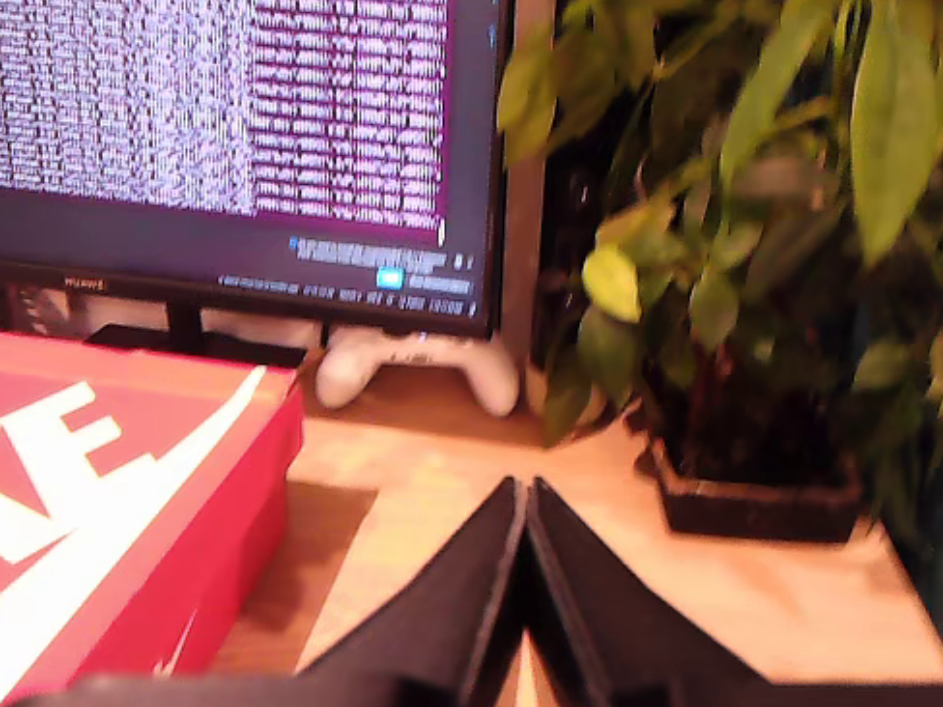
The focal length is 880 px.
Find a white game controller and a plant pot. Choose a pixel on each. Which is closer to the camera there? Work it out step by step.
White game controller: at (487, 373), depth ~ 67.8 cm
Plant pot: at (762, 497), depth ~ 53.7 cm
Compare the depths: 53.7 < 67.8
Closer to the camera: plant pot
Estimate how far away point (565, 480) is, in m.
0.610
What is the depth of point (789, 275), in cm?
48.5
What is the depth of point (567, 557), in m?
0.103
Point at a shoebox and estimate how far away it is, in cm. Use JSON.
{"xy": [57, 505], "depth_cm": 39.4}
